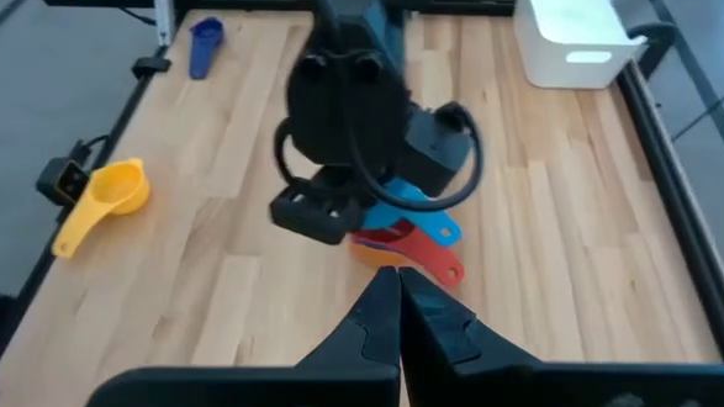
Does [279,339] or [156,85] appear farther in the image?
[156,85]

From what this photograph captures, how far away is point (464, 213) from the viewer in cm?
48.4

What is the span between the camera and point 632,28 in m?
0.615

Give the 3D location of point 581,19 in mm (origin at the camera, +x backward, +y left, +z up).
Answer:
(-648, -355, 298)

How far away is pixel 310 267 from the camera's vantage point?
1.478 feet

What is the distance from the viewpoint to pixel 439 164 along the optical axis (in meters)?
0.277

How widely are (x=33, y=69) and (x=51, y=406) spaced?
224.5 centimetres

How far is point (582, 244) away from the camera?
0.458m

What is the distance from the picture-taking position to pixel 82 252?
46.7 centimetres

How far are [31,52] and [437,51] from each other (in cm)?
235.3

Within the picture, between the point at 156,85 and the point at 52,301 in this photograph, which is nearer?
the point at 52,301

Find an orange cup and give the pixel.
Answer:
(373, 255)

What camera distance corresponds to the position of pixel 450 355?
0.061 meters

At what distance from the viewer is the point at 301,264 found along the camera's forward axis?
45.3 cm

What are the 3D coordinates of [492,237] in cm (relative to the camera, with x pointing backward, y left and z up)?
(-46.6, -15.3, -4.0)

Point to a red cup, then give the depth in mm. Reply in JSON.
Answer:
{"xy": [429, 263], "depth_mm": 402}

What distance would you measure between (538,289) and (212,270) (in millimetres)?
362

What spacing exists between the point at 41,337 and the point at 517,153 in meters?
0.598

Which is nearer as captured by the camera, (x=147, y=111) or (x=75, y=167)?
(x=75, y=167)
